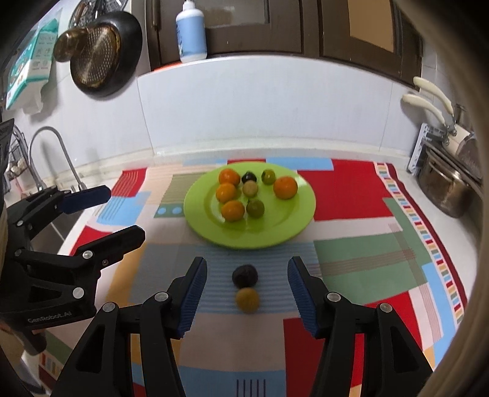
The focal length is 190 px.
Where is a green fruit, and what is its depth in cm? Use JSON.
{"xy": [255, 208], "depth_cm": 28.1}
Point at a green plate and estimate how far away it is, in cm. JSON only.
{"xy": [286, 218], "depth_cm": 28.5}
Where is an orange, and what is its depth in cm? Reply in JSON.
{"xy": [286, 185], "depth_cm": 30.3}
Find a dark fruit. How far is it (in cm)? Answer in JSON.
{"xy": [245, 276], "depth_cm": 20.1}
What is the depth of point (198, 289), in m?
0.09
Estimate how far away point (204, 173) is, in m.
0.39
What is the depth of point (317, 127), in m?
0.38
